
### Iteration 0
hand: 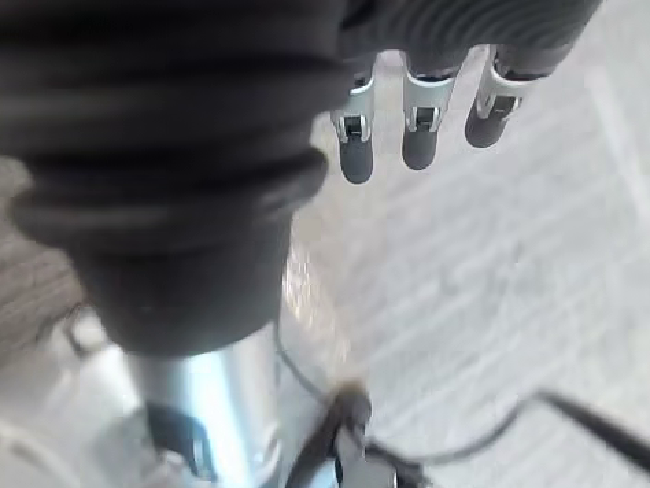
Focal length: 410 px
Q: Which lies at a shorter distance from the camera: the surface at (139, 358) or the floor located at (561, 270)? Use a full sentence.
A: Weighing the surface at (139, 358) against the floor located at (561, 270) for camera distance, the nearer is the surface at (139, 358).
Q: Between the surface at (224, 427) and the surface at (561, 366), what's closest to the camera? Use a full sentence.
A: From the camera's viewpoint, the closer of the surface at (224, 427) and the surface at (561, 366) is the surface at (224, 427).
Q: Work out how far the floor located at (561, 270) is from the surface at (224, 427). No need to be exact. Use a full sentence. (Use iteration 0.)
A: From the floor located at (561, 270) to the surface at (224, 427) it is 0.84 m.
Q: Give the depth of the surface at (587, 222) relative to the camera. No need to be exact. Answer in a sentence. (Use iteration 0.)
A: The distance between the camera and the surface at (587, 222) comes out to 0.82 m.

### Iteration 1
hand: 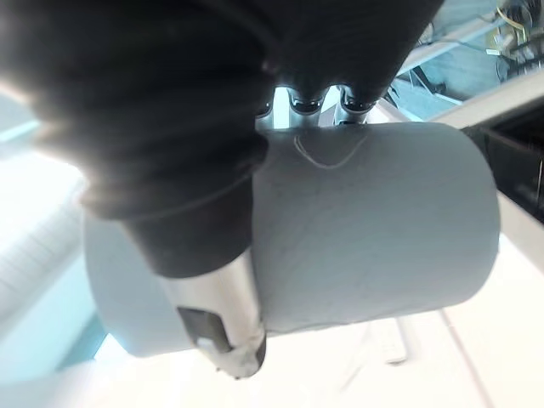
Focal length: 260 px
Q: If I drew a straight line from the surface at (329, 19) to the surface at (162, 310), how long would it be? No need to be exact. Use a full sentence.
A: The straight-line distance between the surface at (329, 19) and the surface at (162, 310) is 0.10 m.

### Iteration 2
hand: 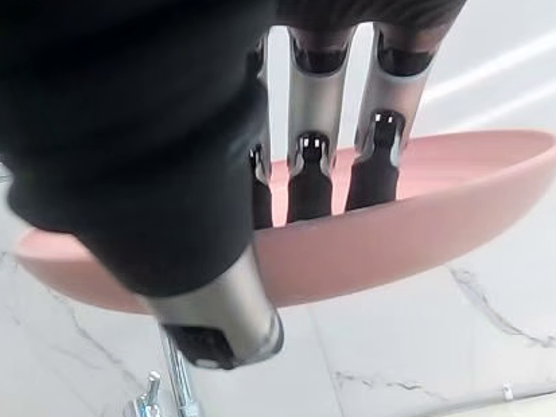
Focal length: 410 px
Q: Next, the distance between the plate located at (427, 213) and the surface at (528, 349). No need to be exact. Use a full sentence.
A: The distance of the plate located at (427, 213) from the surface at (528, 349) is about 0.38 m.
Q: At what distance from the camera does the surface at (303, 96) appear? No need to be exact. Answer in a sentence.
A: The distance between the camera and the surface at (303, 96) comes out to 0.13 m.
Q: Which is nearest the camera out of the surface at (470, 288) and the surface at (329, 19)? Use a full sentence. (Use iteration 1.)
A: Of the two, the surface at (470, 288) and the surface at (329, 19), the one nearest the camera is the surface at (329, 19).

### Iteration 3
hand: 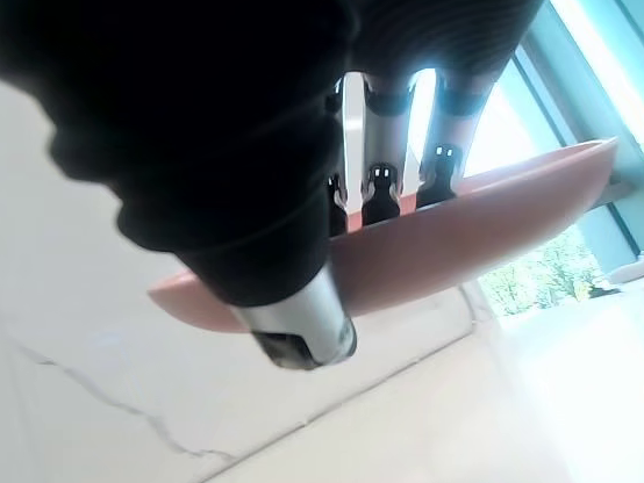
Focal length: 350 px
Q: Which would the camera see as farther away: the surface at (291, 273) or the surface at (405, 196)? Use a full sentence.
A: Ranking the surface at (291, 273) and the surface at (405, 196) by depth, the farther comes out as the surface at (405, 196).
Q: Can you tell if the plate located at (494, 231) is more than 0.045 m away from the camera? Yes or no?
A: yes
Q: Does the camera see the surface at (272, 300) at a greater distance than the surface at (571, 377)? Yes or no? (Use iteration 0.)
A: no
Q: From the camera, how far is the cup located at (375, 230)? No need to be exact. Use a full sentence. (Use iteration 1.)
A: The camera sees the cup located at (375, 230) at a depth of 0.09 m.
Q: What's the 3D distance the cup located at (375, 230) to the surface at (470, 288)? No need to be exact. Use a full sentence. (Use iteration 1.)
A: The actual distance between the cup located at (375, 230) and the surface at (470, 288) is close to 0.05 m.
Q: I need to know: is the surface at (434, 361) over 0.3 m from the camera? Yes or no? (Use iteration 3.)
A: yes
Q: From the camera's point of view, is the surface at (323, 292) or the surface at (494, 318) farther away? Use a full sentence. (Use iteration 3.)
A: Between the surface at (323, 292) and the surface at (494, 318), the one that lies farther from the camera is the surface at (494, 318).
